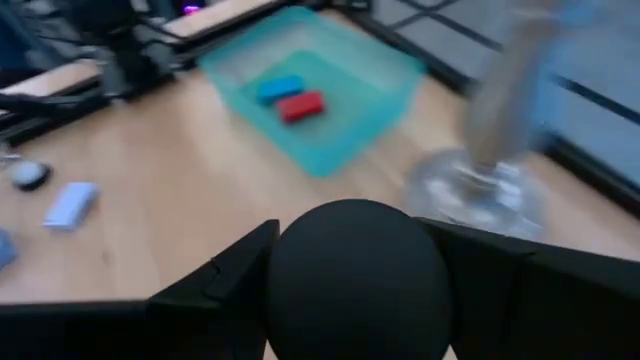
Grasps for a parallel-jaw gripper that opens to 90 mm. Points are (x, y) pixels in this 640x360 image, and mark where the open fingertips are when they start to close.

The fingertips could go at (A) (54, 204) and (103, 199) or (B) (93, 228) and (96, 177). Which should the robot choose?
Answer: A

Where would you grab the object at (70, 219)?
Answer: [[51, 205], [106, 199]]

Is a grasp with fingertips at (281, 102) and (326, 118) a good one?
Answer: No

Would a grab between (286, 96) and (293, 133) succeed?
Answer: No

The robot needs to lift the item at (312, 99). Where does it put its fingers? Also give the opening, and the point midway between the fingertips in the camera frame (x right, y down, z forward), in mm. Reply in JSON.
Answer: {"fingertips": [[273, 112], [332, 108]], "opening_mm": 85, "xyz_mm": [-22, -96, 460]}

